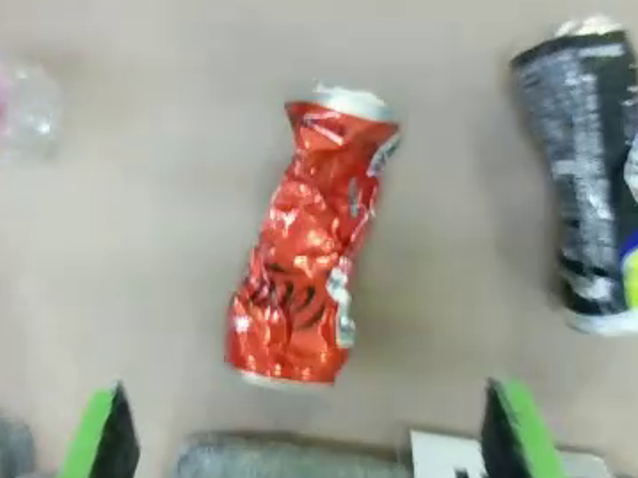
**Question:** Give me the range from the camera to pixel (606, 324). Roughly is fine.
**Answer:** 10 inches

**Question:** Give me the range from the camera to pixel (95, 411). Roughly is fine.
**Answer:** 5 inches

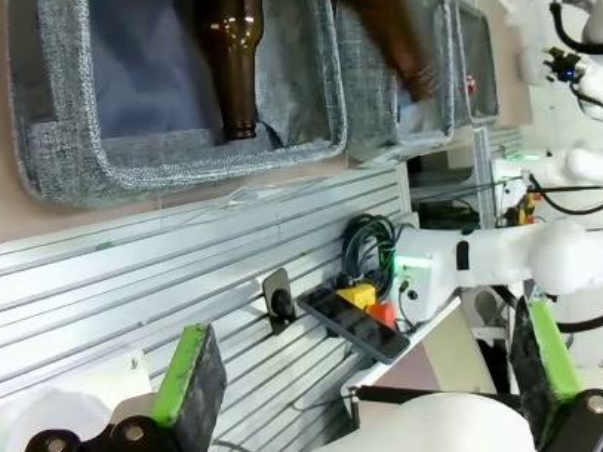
**Question:** Give me the range from the camera to pixel (520, 162). Roughly is fine.
**Answer:** 78 inches

**Question:** Give me the range from the camera to pixel (532, 166). Roughly is fine.
**Answer:** 80 inches

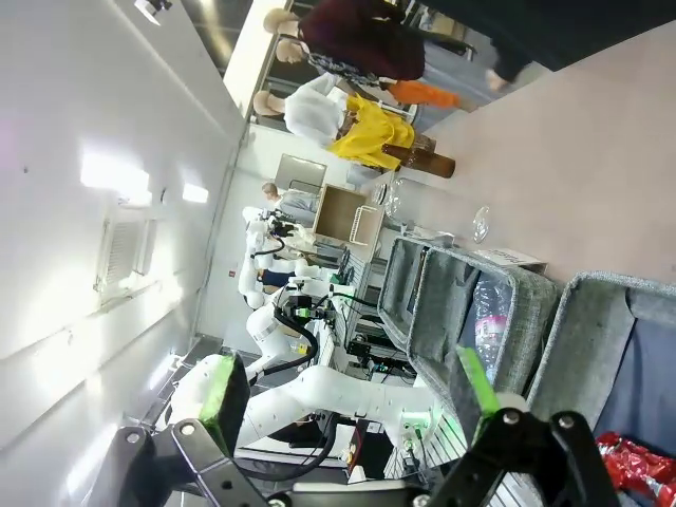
**Question:** Give me the range from the camera to pixel (93, 416). Roughly is fine.
**Answer:** 109 inches

**Question:** Give me the range from the camera to pixel (146, 82). Roughly is fine.
**Answer:** 102 inches

